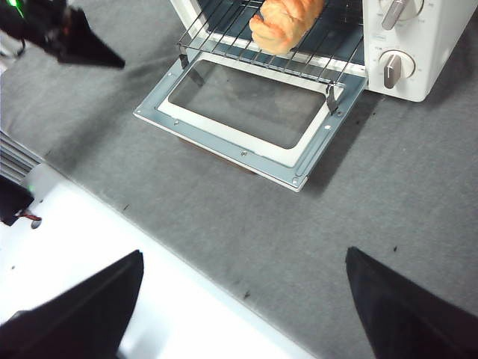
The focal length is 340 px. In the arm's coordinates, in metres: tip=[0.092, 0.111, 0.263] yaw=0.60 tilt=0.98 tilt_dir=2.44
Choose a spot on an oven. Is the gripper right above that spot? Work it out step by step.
Oven: at (266, 111)
Where the gripper would land: (338, 340)
Gap right in the picture ≈ -0.059 m
Gap up in the picture ≈ 0.296 m
Picture right, in the arm's axes = (cos(yaw), sin(yaw)) = (cos(0.60), sin(0.60)) = (0.825, 0.565)
Picture up, in the arm's axes = (-sin(yaw), cos(yaw)) = (-0.565, 0.825)
Move = gap right · picture right + gap up · picture up = -0.059 · (0.825, 0.565) + 0.296 · (-0.565, 0.825) = (-0.216, 0.211) m
Goal = tip + move = (0.092, 0.111) + (-0.216, 0.211) = (-0.124, 0.322) m
Length of the move = √((-0.216)² + 0.211²) = 0.302 m
Lined up (within 0.02 m)? 0.302 ≥ 0.02, so no
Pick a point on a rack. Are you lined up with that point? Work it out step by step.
Rack: at (331, 46)
Where the gripper would land: (338, 340)
Gap right in the picture ≈ 0.044 m, ignoring height (the point only appears left of the landing spot because of the viewpoint)
Gap up in the picture ≈ 0.346 m
Picture right, in the arm's axes = (cos(yaw), sin(yaw)) = (cos(0.60), sin(0.60)) = (0.825, 0.565)
Picture up, in the arm's axes = (-sin(yaw), cos(yaw)) = (-0.565, 0.825)
Move = gap right · picture right + gap up · picture up = 0.044 · (0.825, 0.565) + 0.346 · (-0.565, 0.825) = (-0.159, 0.310) m
Goal = tip + move = (0.092, 0.111) + (-0.159, 0.310) = (-0.067, 0.421) m
Length of the move = √((-0.159)² + 0.310²) = 0.348 m
Lined up (within 0.02 m)? 0.348 ≥ 0.02, so no
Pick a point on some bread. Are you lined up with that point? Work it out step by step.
Bread: at (286, 19)
Where the gripper would land: (338, 340)
Gap right in the picture ≈ 0.002 m
Gap up in the picture ≈ 0.309 m
Picture right, in the arm's axes = (cos(yaw), sin(yaw)) = (cos(0.60), sin(0.60)) = (0.825, 0.565)
Picture up, in the arm's axes = (-sin(yaw), cos(yaw)) = (-0.565, 0.825)
Move = gap right · picture right + gap up · picture up = 0.002 · (0.825, 0.565) + 0.309 · (-0.565, 0.825) = (-0.173, 0.256) m
Goal = tip + move = (0.092, 0.111) + (-0.173, 0.256) = (-0.081, 0.367) m
Length of the move = √((-0.173)² + 0.256²) = 0.309 m
Lined up (within 0.02 m)? 0.309 ≥ 0.02, so no
